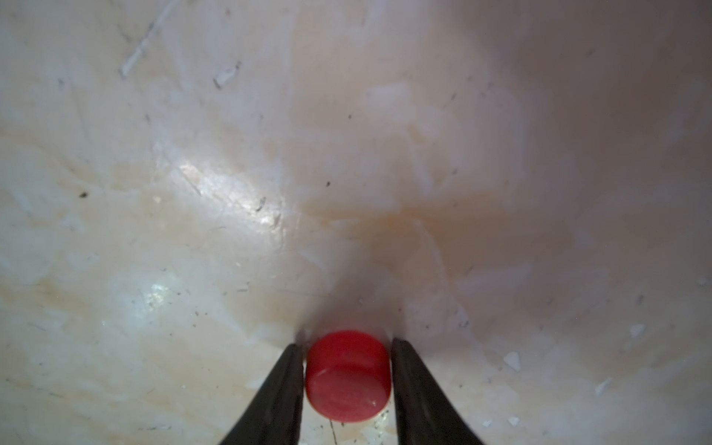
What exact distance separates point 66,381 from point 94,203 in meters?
0.086

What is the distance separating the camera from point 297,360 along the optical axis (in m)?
0.086

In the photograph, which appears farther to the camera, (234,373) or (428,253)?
(234,373)

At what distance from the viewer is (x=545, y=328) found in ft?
0.309

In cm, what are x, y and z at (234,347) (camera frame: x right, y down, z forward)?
(-4.7, 4.5, 9.6)

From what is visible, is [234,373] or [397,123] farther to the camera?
[234,373]

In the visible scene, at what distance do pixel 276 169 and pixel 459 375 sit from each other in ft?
0.331

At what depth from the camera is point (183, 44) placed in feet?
0.191

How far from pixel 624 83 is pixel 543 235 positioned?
4.0 centimetres

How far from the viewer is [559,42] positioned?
0.197ft

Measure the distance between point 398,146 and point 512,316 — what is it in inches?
2.78

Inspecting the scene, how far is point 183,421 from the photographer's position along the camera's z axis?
114mm

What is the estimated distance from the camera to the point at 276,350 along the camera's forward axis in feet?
0.319

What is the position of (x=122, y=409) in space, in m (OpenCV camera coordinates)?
(-0.105, 0.078, 0.111)

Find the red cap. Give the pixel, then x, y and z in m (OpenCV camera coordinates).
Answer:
(346, 377), at (-0.003, 0.047, 0.083)

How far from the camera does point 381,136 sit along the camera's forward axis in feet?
0.221

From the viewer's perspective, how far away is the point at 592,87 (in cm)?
6.4
